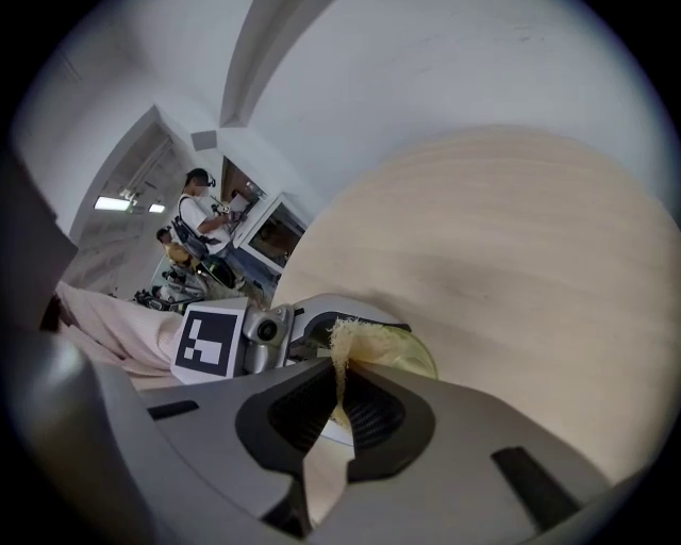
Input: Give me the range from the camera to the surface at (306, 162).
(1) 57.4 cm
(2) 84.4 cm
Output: 2
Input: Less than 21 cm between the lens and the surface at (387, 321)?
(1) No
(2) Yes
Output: 2
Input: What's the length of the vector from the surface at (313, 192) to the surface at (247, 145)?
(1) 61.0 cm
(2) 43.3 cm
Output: 1
